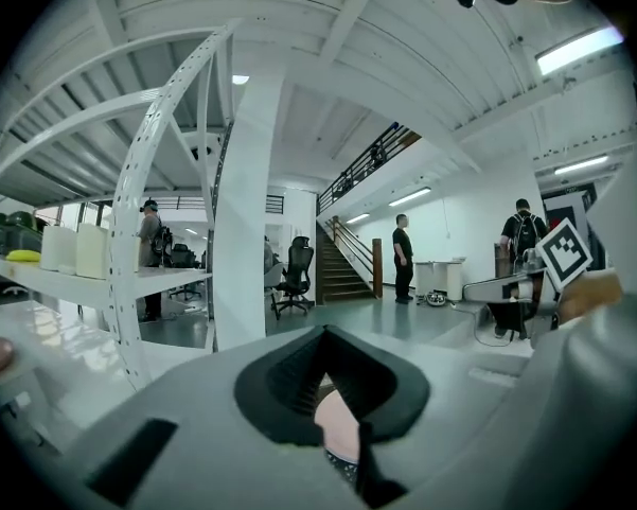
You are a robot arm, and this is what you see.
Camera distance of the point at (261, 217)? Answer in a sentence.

From the viewpoint of this photo, the point at (261, 217) is 674 mm away.

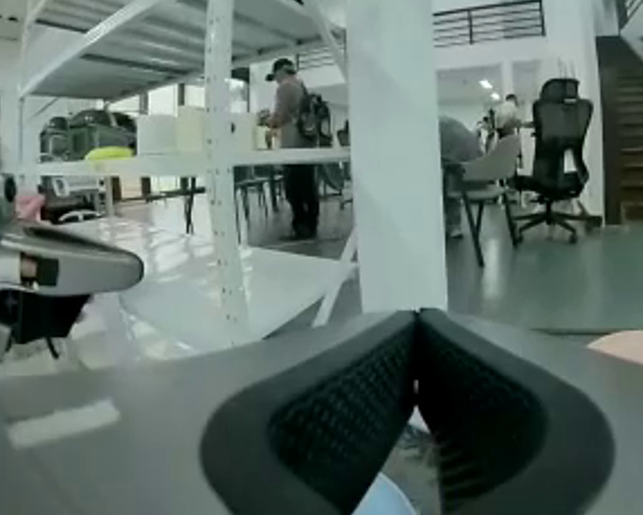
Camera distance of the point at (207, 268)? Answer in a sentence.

From the viewpoint of this photo, the point at (207, 268) is 1379 mm away.

